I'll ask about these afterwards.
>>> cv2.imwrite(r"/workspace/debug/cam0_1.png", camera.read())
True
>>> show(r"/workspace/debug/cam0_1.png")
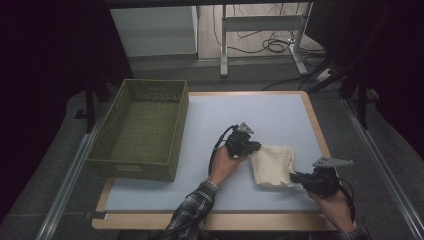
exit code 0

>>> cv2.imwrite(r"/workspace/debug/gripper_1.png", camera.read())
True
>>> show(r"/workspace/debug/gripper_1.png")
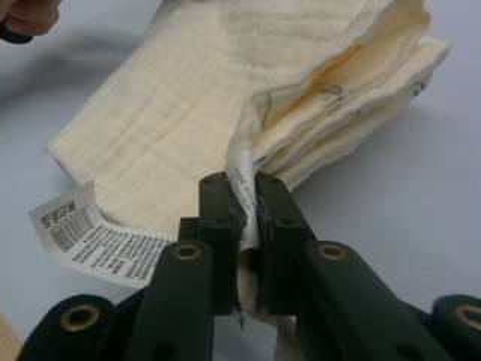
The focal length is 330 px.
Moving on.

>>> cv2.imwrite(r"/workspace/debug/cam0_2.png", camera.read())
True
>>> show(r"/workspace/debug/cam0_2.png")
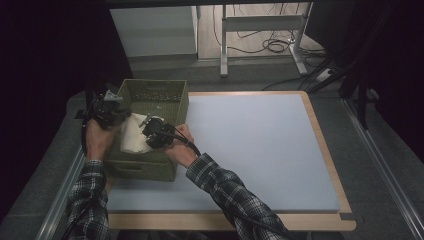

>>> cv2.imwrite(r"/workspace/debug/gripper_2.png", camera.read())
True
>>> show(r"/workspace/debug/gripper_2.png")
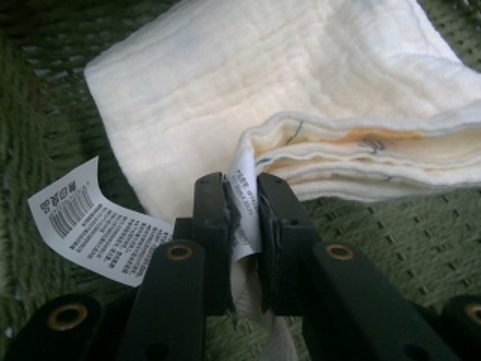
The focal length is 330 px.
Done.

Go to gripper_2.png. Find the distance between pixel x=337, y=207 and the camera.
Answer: 0.212 metres
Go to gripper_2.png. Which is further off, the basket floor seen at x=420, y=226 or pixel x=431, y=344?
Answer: the basket floor seen at x=420, y=226
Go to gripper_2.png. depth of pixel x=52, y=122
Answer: 0.218 metres
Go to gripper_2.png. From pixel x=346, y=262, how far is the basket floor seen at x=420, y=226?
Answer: 0.170 metres
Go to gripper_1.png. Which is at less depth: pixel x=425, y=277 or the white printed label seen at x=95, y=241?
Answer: the white printed label seen at x=95, y=241
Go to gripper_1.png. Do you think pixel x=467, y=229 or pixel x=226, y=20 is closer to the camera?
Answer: pixel x=467, y=229
